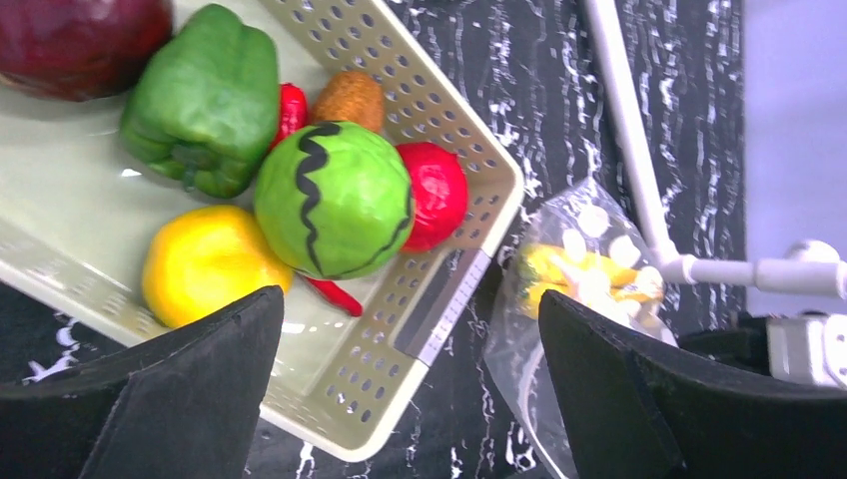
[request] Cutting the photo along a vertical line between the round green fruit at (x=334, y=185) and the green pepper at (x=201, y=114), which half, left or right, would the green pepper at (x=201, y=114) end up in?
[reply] left
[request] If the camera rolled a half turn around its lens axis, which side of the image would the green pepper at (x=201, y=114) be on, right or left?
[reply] right
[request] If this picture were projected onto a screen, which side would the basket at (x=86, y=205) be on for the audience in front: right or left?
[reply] left
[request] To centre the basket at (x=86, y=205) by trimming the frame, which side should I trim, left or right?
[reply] right
